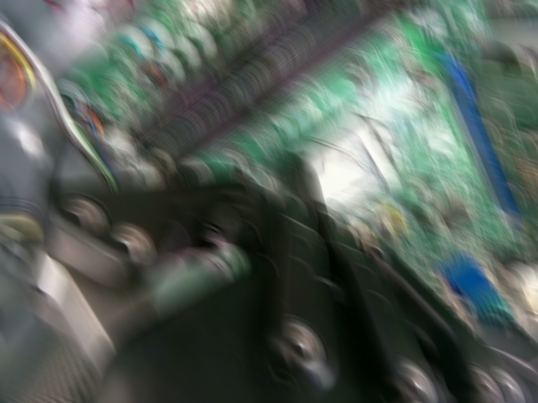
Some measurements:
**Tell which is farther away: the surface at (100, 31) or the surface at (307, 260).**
the surface at (100, 31)

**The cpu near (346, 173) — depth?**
roughly 0.184 m

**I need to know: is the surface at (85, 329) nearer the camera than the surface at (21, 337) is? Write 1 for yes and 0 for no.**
1

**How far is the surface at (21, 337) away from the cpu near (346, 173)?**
roughly 0.214 m

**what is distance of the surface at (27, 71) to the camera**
roughly 0.140 m

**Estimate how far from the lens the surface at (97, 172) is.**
roughly 0.178 m

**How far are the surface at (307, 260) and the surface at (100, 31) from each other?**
roughly 0.151 m

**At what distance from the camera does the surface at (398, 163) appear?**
roughly 0.189 m

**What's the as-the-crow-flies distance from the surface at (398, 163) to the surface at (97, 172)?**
roughly 0.167 m

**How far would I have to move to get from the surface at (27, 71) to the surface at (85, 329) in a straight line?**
roughly 0.127 m

